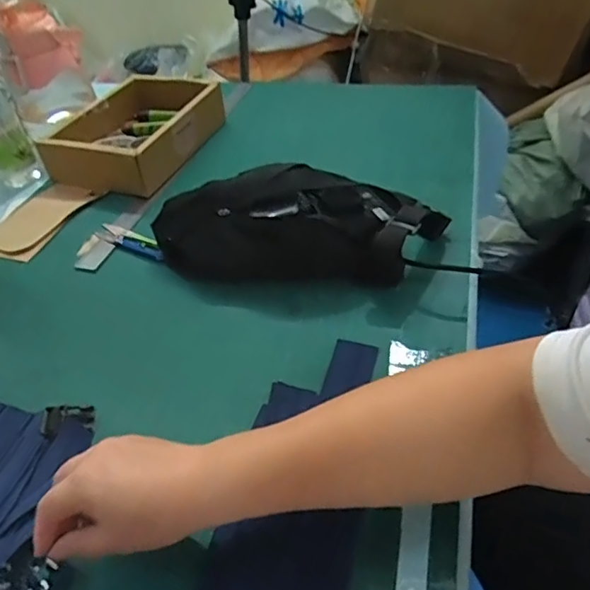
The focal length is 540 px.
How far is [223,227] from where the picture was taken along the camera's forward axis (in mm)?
567

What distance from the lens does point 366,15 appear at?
4.959 ft

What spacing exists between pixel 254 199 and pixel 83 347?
0.767 ft

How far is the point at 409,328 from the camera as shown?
0.52 m

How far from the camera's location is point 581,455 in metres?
0.29

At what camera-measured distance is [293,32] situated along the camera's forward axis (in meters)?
1.61

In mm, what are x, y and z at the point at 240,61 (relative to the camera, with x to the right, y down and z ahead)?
(-157, -676, 1569)

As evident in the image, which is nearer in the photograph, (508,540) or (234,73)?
(508,540)

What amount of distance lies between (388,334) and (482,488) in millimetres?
192

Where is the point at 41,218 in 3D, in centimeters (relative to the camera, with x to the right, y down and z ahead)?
(-33.0, -10.0, 70.4)

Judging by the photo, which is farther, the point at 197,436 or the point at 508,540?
the point at 508,540

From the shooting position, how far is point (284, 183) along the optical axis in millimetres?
589

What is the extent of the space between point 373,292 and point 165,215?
0.818ft

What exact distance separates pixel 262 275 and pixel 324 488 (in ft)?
0.91

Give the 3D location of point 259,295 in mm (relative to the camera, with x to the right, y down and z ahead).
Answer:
(-37, 0, 561)

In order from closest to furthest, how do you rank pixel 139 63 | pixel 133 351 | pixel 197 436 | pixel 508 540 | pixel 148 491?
pixel 148 491, pixel 197 436, pixel 133 351, pixel 508 540, pixel 139 63

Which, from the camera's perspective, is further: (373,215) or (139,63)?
(139,63)

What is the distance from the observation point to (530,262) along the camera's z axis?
4.650 feet

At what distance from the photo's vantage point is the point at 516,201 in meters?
1.40

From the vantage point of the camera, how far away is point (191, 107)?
2.628 feet

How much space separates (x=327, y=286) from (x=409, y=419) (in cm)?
24.7

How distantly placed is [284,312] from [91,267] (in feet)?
0.81

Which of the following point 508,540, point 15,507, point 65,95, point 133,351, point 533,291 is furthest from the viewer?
point 533,291
